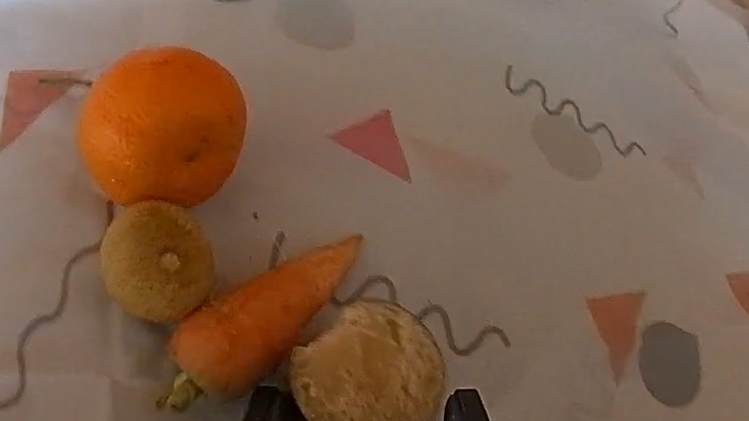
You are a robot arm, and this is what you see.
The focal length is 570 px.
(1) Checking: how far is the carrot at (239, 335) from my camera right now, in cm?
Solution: Estimated at 11.0 centimeters.
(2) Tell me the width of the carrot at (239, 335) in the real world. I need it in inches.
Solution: Approximately 0.7 inches.
